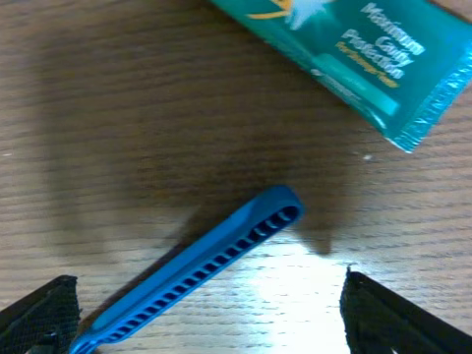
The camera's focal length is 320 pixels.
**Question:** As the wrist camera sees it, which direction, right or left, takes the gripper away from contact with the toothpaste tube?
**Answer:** Left

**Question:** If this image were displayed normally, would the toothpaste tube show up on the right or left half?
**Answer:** Right

